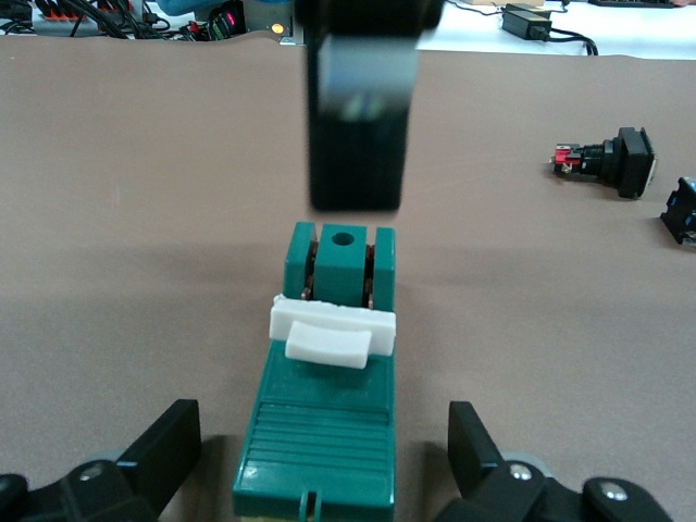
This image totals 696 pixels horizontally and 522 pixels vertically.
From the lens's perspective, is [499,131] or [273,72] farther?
[273,72]

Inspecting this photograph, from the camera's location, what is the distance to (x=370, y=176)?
5.30 inches

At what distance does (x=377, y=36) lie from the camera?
4.42 inches

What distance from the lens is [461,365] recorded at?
17.8 centimetres

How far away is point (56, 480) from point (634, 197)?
0.36 meters

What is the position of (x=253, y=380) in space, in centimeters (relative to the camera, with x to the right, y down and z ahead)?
(-3.9, 4.6, 16.9)

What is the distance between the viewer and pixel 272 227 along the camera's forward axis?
0.828 ft

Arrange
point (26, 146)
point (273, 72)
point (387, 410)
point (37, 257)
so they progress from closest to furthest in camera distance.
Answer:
1. point (387, 410)
2. point (37, 257)
3. point (26, 146)
4. point (273, 72)

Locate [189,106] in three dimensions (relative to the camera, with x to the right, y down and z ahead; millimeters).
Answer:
(-158, -156, 409)

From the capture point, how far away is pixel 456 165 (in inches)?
12.85

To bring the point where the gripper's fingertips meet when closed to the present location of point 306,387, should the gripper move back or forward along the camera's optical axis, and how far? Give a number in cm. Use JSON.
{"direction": "back", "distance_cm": 3.4}

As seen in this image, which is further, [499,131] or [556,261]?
[499,131]

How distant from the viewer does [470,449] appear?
121 millimetres

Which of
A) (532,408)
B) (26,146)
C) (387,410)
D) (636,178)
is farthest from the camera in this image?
(26,146)

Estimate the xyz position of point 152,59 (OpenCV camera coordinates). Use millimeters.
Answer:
(-253, -263, 532)

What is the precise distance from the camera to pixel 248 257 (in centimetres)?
23.0

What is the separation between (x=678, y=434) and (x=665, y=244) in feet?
0.46

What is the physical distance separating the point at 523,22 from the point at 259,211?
748 mm

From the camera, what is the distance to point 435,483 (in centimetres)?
14.0

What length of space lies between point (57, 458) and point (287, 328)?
0.312 feet

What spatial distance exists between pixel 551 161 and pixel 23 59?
61.4 centimetres

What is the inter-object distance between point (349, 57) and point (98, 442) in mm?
152

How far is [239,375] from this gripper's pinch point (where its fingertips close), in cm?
4.0

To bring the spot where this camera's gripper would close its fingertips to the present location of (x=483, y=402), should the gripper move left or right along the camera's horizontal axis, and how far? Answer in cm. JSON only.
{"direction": "right", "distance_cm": 6.2}

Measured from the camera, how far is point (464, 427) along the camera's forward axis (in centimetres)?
12.8

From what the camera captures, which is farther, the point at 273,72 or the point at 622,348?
the point at 273,72

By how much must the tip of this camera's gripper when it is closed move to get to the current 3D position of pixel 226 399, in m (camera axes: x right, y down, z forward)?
(-0.038, -0.011, -0.002)
